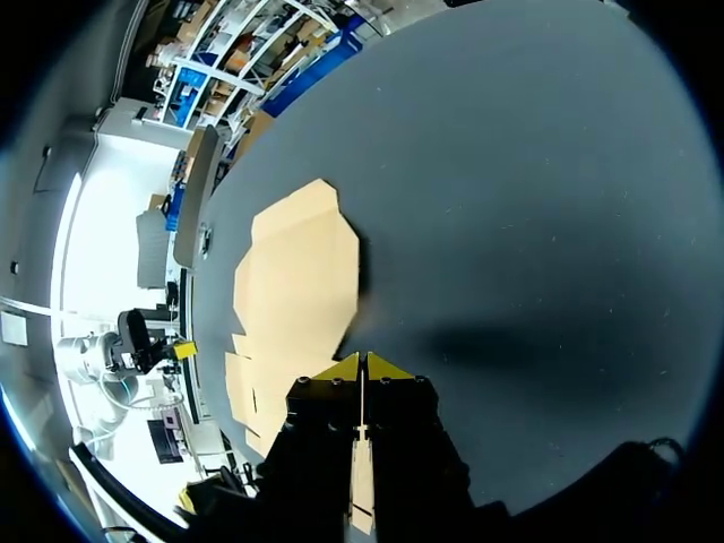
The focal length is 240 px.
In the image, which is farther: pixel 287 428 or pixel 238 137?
pixel 238 137

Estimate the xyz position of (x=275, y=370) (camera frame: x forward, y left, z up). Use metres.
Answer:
(0.266, 0.111, -0.124)

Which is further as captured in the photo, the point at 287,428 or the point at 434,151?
the point at 434,151

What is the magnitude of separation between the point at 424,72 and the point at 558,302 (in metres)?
0.234

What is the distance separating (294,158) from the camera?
29.5cm

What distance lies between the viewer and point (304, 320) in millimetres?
234

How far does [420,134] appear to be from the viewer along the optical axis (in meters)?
0.172

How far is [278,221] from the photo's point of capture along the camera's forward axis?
0.293 m

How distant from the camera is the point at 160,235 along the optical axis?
2029mm

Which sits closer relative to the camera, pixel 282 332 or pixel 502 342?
pixel 502 342

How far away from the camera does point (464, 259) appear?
14.2 cm

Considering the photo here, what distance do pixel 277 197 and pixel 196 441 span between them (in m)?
3.856

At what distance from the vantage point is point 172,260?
190.6cm

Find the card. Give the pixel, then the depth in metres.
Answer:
(298, 283), 0.247 metres

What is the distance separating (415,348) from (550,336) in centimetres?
9.1

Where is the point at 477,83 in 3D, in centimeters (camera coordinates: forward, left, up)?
(13.7, -9.7, 16.0)

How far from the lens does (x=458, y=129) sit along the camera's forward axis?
0.150 metres

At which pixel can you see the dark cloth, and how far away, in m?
(542,170), 0.110 m

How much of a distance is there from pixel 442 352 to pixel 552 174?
137mm
